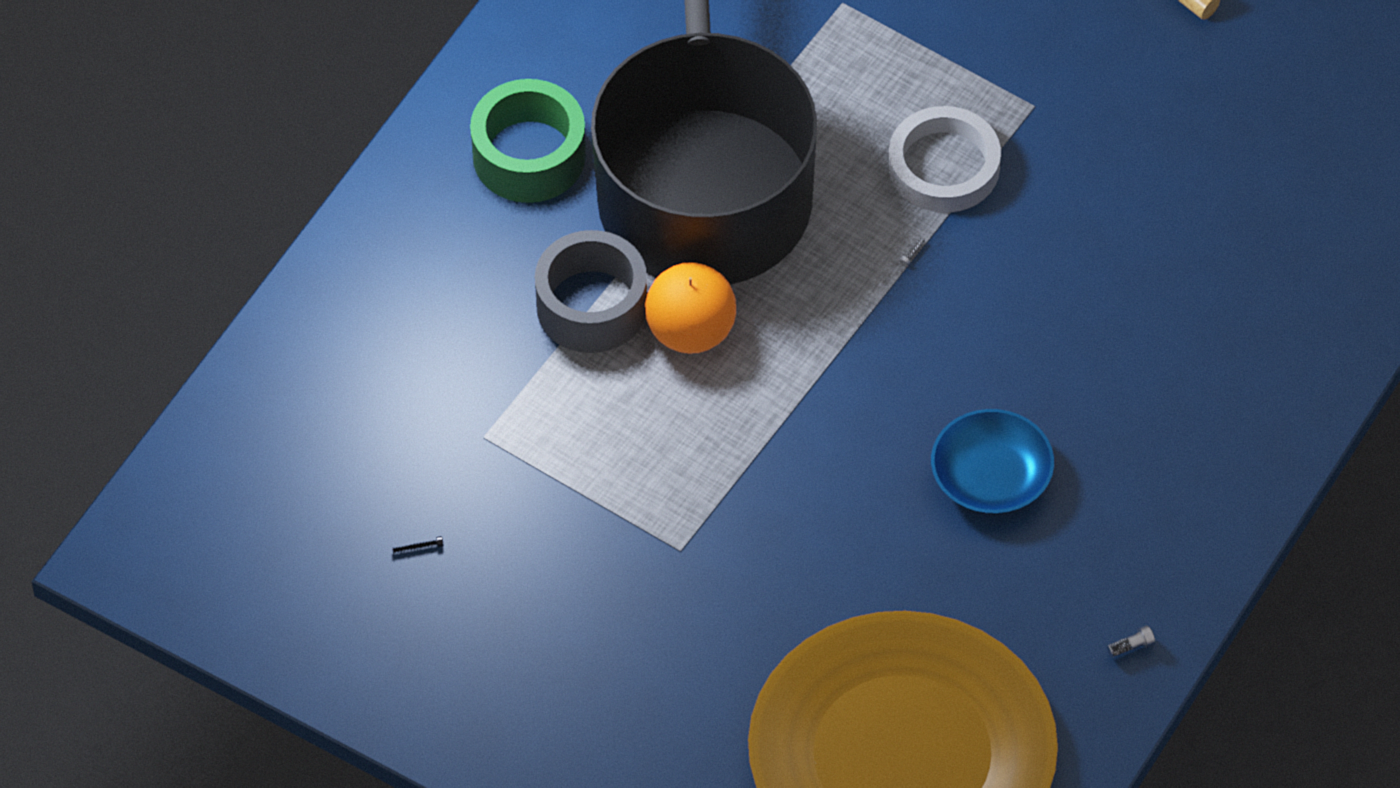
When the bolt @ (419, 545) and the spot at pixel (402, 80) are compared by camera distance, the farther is the spot at pixel (402, 80).
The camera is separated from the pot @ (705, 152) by 553 cm.
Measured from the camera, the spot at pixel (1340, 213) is 550 cm away.
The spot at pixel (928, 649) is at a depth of 524 cm.
